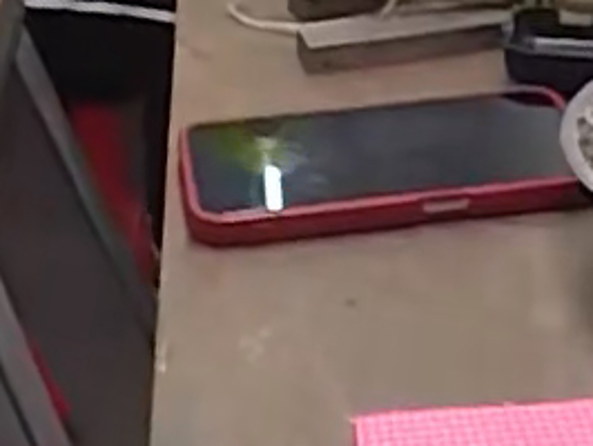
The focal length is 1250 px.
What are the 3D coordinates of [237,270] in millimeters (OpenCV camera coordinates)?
(-22, 18, 472)

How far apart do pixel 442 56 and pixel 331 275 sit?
183 mm

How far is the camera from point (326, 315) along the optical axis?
45.5cm

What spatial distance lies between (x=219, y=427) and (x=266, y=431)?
0.016m

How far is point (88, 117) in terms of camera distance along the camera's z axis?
46.24 inches

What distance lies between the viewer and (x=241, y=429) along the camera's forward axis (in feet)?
1.356

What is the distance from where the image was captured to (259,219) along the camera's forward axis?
1.574 feet

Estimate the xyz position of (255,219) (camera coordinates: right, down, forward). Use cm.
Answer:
(-1.6, -0.1, 48.0)

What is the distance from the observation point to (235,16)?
655mm

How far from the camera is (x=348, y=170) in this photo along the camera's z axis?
1.812 feet

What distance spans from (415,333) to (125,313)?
64.2 cm

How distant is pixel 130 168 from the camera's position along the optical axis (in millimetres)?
1205

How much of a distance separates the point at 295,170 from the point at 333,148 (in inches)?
0.94

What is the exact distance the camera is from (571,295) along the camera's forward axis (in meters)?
0.443

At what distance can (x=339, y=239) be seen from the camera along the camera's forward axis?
487 mm

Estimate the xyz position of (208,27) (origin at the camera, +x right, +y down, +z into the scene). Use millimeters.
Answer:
(-46, -102, 652)
